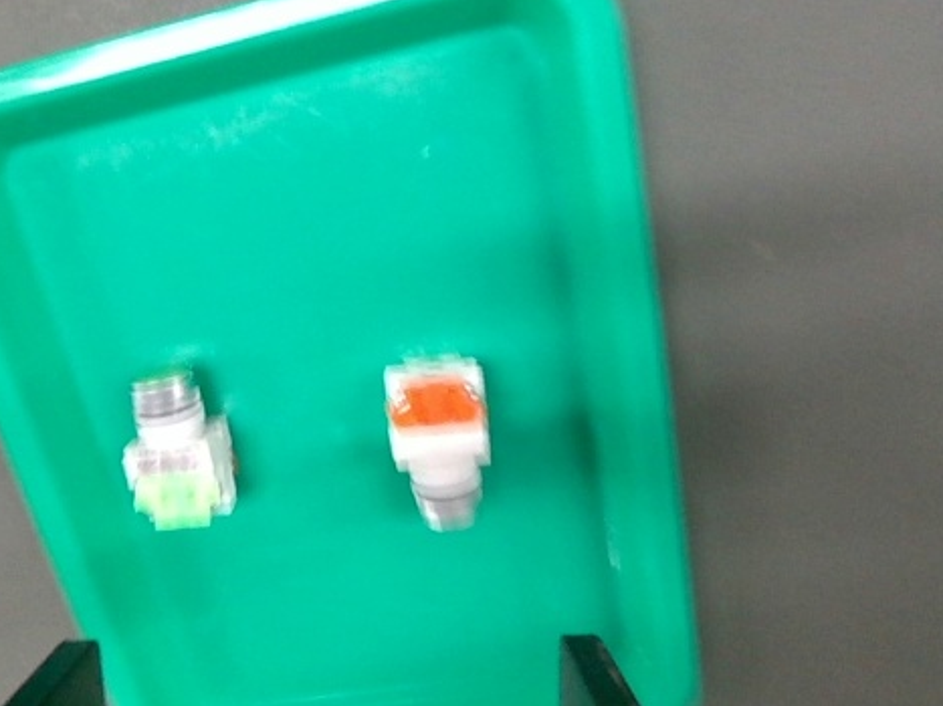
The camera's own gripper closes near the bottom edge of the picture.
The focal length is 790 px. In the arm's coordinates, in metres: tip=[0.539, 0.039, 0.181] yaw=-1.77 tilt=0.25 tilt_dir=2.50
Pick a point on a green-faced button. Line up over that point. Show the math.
Green-faced button: at (176, 471)
Spot straight below the gripper: (396, 438)
Offset right in the picture ≈ -0.090 m
Offset up in the picture ≈ -0.016 m
Picture right, in the arm's axes = (cos(yaw), sin(yaw)) = (cos(-1.77), sin(-1.77)) = (-0.198, -0.980)
Picture up, in the arm's axes = (-sin(yaw), cos(yaw)) = (0.980, -0.198)
Move = offset right * picture right + offset up * picture up = -0.090 * (-0.198, -0.980) + (-0.016) * (0.980, -0.198) = (0.002, 0.091) m
New position = tip + move = (0.539, 0.039) + (0.002, 0.091) = (0.541, 0.130) m
Distance to move = sqrt(0.002^2 + 0.091^2) = 0.091 m
Lined up to begin with (within 0.02 m)? 0.091 >= 0.02, so no
